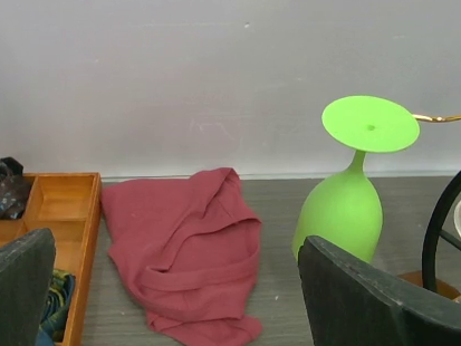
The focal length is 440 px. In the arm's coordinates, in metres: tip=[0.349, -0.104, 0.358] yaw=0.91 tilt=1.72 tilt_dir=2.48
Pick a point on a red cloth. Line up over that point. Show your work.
Red cloth: at (185, 233)
Where the gripper would land: below the image
Gap right in the image ≈ 0.010 m
Gap up in the image ≈ 0.280 m
Image right, in the arm's axes = (cos(yaw), sin(yaw)) = (cos(0.91), sin(0.91)) = (0.614, 0.790)
Image up, in the arm's axes = (-sin(yaw), cos(yaw)) = (-0.790, 0.614)
Move = gap right · image right + gap up · image up = 0.010 · (0.614, 0.790) + 0.280 · (-0.790, 0.614) = (-0.215, 0.180) m
New position = tip + move = (0.349, -0.104) + (-0.215, 0.180) = (0.134, 0.076) m
Length of the move = √((-0.215)² + 0.180²) = 0.280 m
Lined up before the move (within 0.02 m)? 0.280 ≥ 0.02, so no
